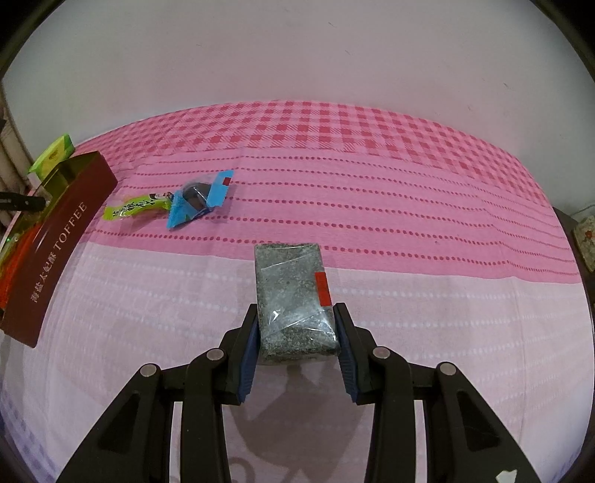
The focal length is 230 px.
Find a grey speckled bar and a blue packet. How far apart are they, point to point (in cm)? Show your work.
Grey speckled bar: pixel (292, 297), depth ≈ 11.0 cm
Blue packet: pixel (197, 199), depth ≈ 15.5 cm
Difference across the image ≈ 9.4 cm
Depth difference = 15.5 − 11.0 = 4.5 cm
Total distance = √(difference across the image² + depth difference²) = √(9.4² + 4.5²) = 10.4 cm
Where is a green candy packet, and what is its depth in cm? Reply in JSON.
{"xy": [138, 206], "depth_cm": 15.2}
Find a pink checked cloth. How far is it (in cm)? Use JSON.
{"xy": [372, 156], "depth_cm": 20.8}
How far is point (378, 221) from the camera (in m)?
0.16
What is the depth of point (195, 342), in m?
0.12
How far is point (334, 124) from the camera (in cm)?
24.5
